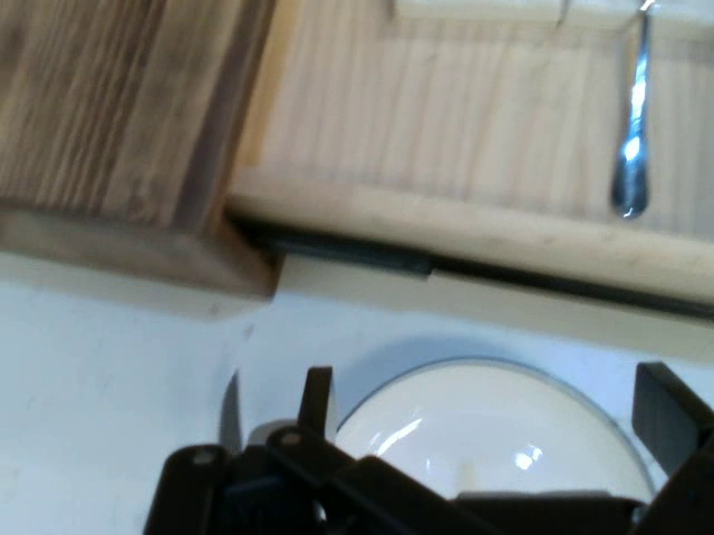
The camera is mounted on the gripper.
The surface at column 534, row 382 is it farther from camera than the surface at column 220, row 86? Write 1 for yes and 0 for no.
1
Compute the norm of the vector from the surface at column 338, row 45 to the surface at column 534, row 382. Use inches. Reply in plain English.
Taking depth into account, the surface at column 338, row 45 and the surface at column 534, row 382 are 9.8 inches apart.
the depth at the surface at column 440, row 356? Use inches. Reply in plain English.
The camera is separated from the surface at column 440, row 356 by 15.9 inches.
Can you tell if the surface at column 629, row 386 is closer to the camera than the surface at column 338, row 45? Write 1 for yes and 0 for no.
1
Does the surface at column 630, row 157 lie beyond 10 inches of the camera? Write 1 for yes and 0 for no.
1
how far away is the surface at column 494, row 80 from the camera in this shot
Use inches. Reply in plain English.
The range from the camera to the surface at column 494, row 80 is 16.8 inches.
